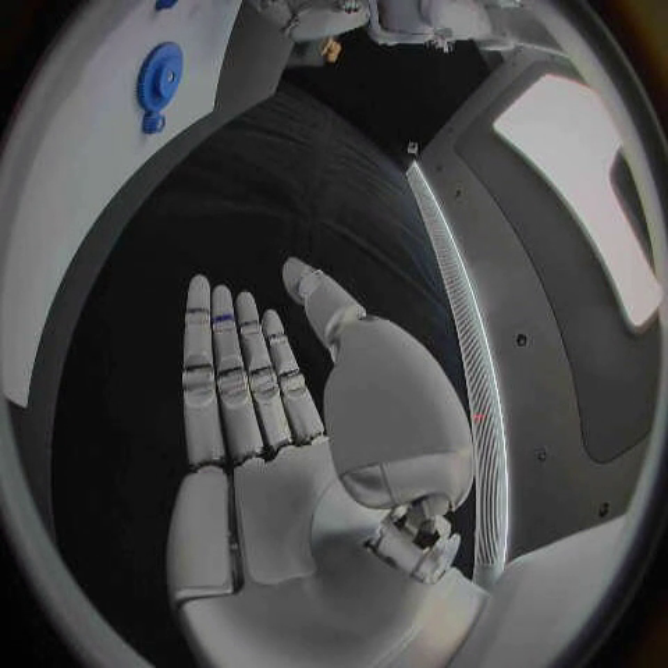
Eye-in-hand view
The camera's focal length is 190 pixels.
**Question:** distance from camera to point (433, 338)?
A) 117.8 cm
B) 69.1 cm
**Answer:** A)

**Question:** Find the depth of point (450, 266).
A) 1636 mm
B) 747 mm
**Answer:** A)

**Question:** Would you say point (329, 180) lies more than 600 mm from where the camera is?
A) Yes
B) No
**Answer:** A)

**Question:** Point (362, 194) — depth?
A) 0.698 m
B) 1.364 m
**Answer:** B)

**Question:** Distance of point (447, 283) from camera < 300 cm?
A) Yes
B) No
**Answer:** A)

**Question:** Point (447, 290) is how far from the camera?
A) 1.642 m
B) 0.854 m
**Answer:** A)

